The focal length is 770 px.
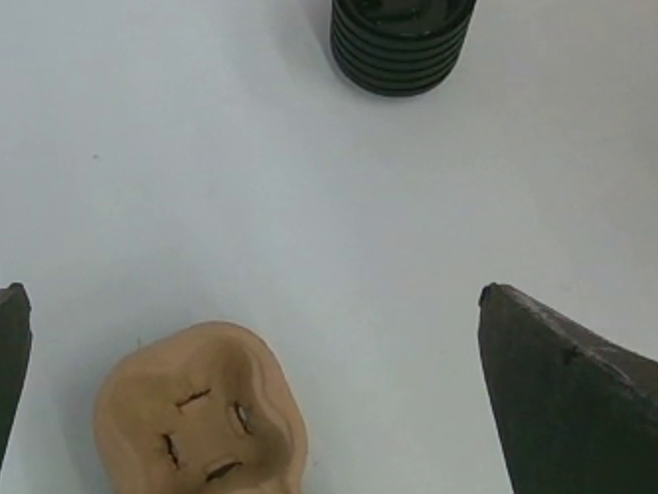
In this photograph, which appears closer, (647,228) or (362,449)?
(362,449)

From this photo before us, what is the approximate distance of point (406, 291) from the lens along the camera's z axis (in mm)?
497

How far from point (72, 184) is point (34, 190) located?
2.6 centimetres

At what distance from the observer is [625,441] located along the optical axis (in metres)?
0.10

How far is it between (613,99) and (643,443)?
0.49 metres

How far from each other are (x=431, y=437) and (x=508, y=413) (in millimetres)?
346

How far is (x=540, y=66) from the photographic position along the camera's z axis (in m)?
0.55

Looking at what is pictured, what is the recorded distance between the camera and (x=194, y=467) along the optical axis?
0.44 meters

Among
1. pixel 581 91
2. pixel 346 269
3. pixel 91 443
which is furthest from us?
pixel 581 91

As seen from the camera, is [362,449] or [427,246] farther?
[427,246]

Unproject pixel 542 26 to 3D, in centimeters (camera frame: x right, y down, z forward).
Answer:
(15.1, -15.8, 55.8)

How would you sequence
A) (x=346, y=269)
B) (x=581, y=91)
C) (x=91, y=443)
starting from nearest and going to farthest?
1. (x=91, y=443)
2. (x=346, y=269)
3. (x=581, y=91)

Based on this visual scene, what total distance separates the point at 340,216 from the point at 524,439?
0.39 m

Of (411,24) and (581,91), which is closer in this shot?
(411,24)

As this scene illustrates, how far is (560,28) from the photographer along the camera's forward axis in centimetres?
55.8

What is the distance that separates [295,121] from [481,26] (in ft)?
0.50

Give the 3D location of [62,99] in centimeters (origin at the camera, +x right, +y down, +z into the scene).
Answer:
(-19.2, -10.6, 53.6)

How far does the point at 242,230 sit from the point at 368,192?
88 millimetres

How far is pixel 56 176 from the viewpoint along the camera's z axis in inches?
20.40

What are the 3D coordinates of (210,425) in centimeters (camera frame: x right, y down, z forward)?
(-7.0, 10.3, 44.9)

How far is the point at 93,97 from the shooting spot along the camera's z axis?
53.7 centimetres

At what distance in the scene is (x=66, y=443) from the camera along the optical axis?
18.30 inches

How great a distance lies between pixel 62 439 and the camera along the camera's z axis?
466mm
